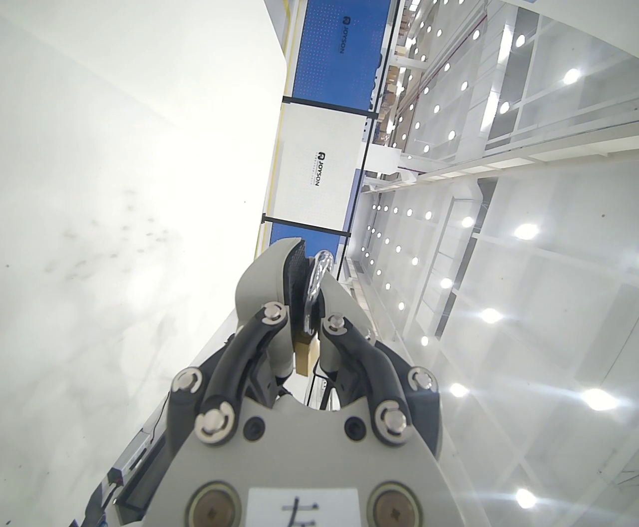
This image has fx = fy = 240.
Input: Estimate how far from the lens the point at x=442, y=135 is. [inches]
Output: 223.7 inches
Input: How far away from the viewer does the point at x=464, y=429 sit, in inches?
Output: 170.1 inches
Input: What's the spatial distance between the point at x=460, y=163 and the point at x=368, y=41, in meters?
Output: 3.778 meters
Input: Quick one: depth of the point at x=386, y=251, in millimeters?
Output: 7384 millimeters
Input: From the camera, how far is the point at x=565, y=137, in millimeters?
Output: 3131 millimeters
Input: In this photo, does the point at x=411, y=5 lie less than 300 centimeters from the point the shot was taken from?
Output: No
